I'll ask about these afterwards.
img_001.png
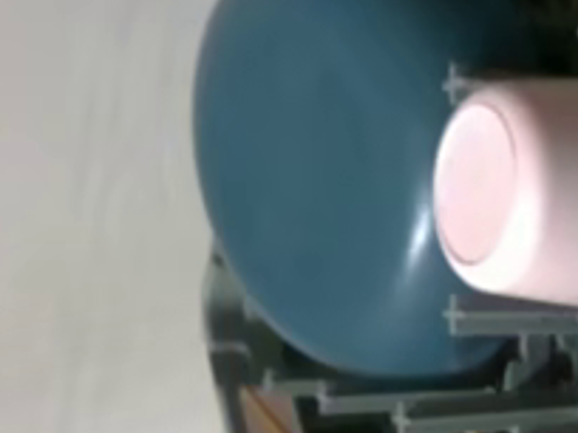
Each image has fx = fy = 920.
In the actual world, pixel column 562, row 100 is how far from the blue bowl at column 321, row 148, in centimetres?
Straight line: 13.6 cm.
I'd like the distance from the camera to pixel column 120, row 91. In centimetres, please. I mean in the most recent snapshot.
It's 61.7 cm away.
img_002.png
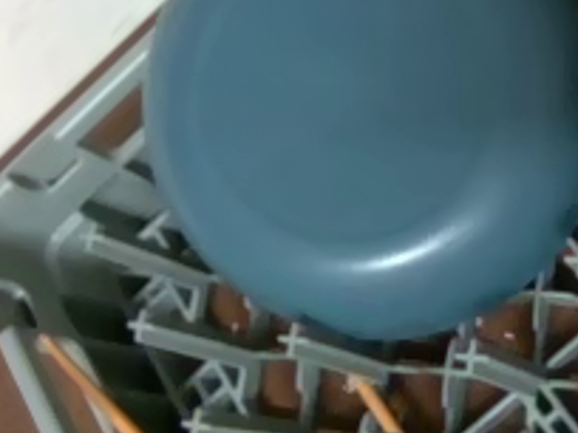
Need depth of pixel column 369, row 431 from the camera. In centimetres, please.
Pixel column 369, row 431 sits about 41.1 cm away.
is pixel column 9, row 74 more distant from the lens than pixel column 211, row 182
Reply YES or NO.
YES.
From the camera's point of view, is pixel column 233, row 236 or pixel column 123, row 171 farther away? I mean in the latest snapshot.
Probably pixel column 123, row 171.
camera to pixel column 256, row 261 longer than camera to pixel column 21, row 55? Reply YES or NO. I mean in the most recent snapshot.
NO.
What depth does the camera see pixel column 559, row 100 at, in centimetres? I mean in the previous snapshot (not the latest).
Somewhere near 23.0 cm.
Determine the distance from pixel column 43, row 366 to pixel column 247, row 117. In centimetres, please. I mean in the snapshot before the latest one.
~43.8 cm
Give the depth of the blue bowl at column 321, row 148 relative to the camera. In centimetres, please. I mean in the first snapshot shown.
Roughly 35.4 cm from the viewpoint.
